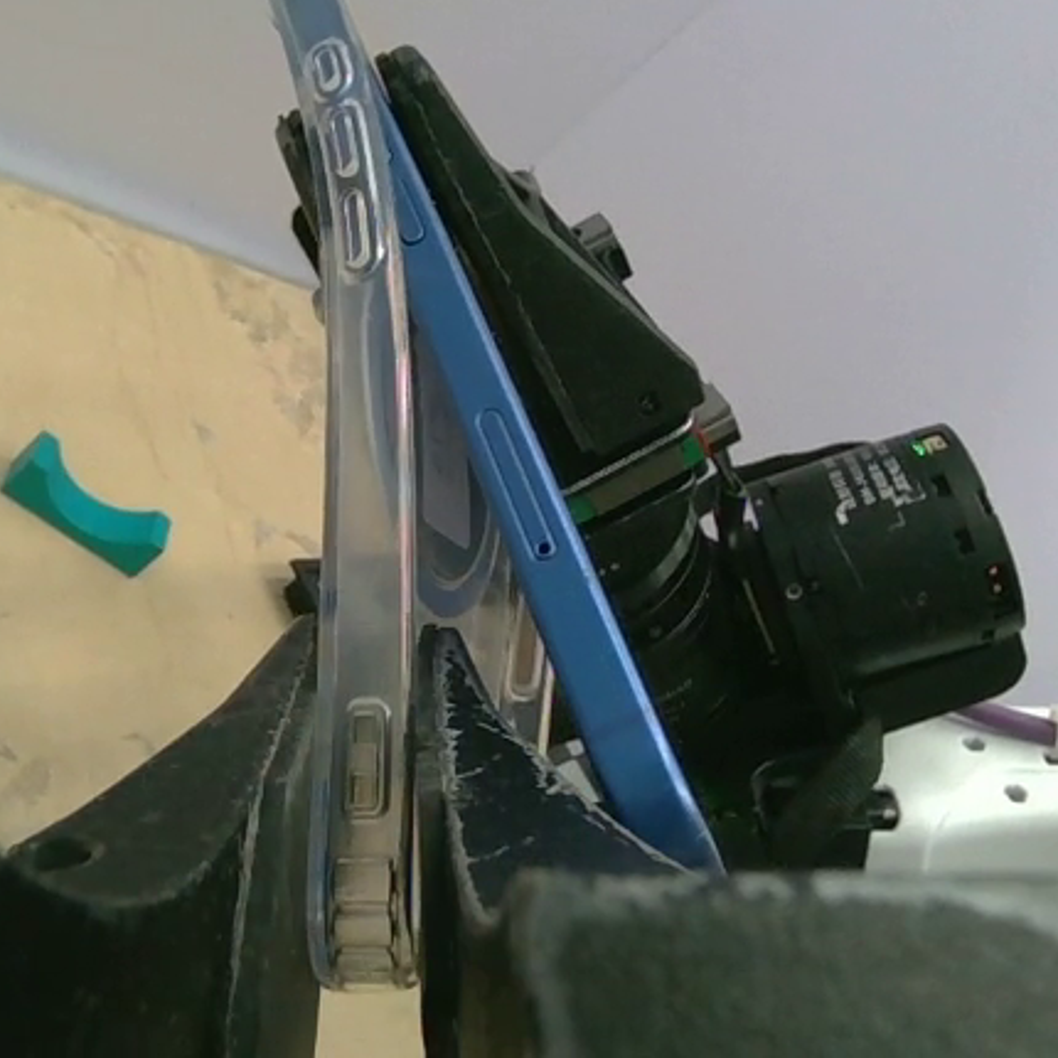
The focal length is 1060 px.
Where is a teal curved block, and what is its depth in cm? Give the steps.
Location: (119, 535)
Opposite edges: (19, 457), (157, 555)
Apparent span = sqrt((157 - 19)^2 + (555 - 457)^2) = 169 px
Physical span ≈ 7.7 cm
Distance from the camera = focal length * physical span / apparent span = 1060 * 7.7 / 169 = 48.3 cm
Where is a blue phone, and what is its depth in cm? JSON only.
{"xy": [648, 798], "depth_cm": 12.8}
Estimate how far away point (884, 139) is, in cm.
79.3
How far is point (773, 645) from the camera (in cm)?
26.1
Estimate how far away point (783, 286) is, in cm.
82.3
